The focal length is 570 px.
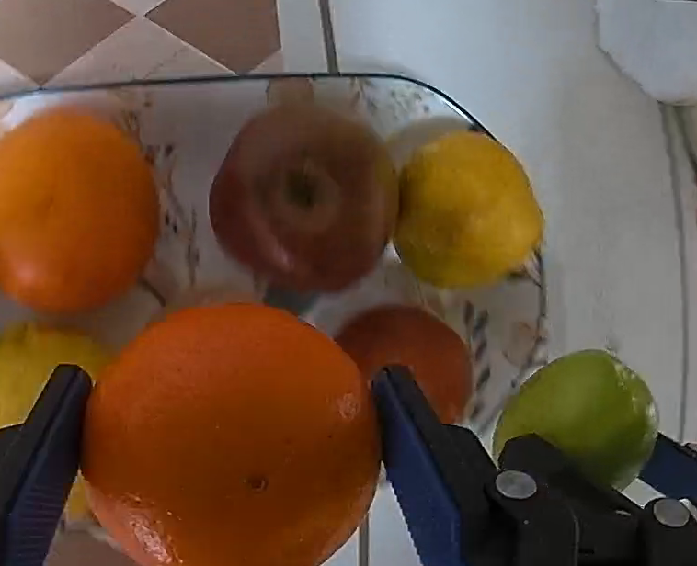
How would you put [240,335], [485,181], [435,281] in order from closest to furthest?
[240,335]
[485,181]
[435,281]

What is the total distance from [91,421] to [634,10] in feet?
1.176

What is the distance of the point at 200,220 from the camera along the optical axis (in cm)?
20.7

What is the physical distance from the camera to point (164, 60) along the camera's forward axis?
0.684 ft

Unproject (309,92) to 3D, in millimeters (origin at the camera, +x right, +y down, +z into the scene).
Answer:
(-13, -71, 203)

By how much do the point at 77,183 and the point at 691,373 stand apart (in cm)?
36.4

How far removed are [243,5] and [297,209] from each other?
116 mm

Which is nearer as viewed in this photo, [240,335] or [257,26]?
[240,335]

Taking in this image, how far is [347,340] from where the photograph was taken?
0.632 feet

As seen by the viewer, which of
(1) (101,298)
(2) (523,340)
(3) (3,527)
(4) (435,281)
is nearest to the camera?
(3) (3,527)

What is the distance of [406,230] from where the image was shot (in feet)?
0.646

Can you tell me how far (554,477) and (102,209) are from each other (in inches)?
6.12

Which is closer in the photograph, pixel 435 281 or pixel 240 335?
pixel 240 335

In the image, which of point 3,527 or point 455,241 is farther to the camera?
point 455,241

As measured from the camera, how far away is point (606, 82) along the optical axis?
0.960 ft

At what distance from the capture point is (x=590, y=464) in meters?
0.165

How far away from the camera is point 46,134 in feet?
0.479

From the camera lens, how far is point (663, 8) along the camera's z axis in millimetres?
299

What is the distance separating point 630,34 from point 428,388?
0.842ft

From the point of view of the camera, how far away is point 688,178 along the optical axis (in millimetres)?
319

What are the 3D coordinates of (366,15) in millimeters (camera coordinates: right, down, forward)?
(12, -122, 240)

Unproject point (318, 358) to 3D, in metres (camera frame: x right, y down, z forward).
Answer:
(-0.005, 0.014, 0.105)

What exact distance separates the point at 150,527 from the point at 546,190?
244 mm
